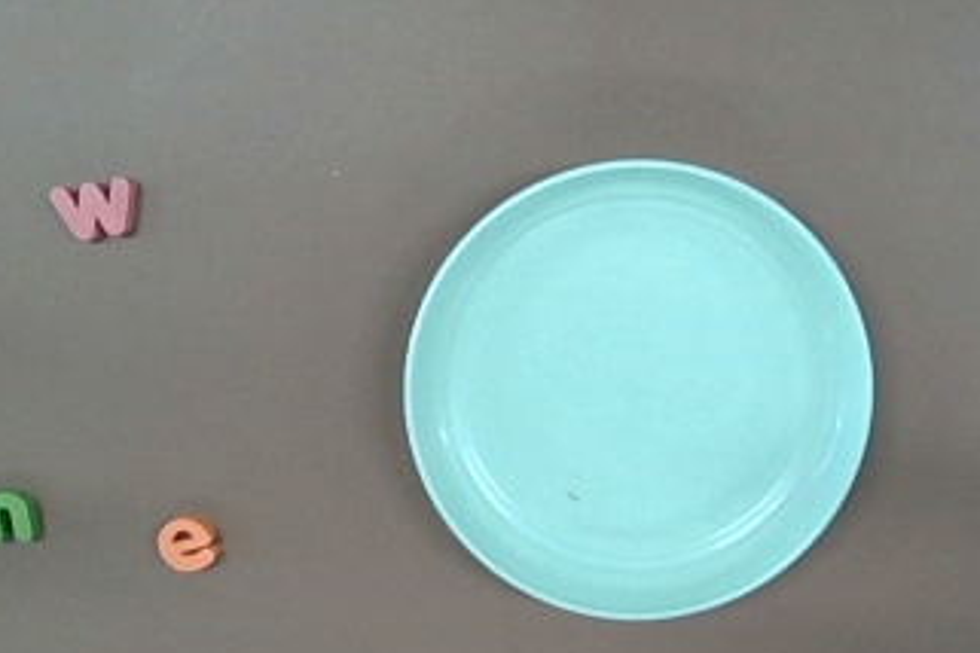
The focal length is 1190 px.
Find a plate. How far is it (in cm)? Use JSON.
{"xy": [639, 361], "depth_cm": 51.7}
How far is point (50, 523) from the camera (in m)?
0.550
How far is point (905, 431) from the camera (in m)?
0.527
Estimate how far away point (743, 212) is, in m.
0.487
